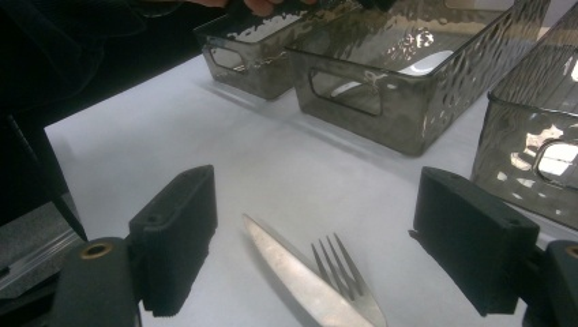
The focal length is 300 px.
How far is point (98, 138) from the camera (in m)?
0.399
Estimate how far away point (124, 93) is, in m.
0.496
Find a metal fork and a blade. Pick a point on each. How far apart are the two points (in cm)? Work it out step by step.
Metal fork: at (348, 282), depth ≈ 18.3 cm
Blade: at (322, 301), depth ≈ 16.8 cm
Difference in the image plane ≈ 1.8 cm
Depth difference = 18.3 - 16.8 = 1.5 cm
Distance = sqrt(difference in the image plane^2 + depth difference^2) = sqrt(1.8^2 + 1.5^2) = 2.3 cm
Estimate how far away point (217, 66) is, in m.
0.417
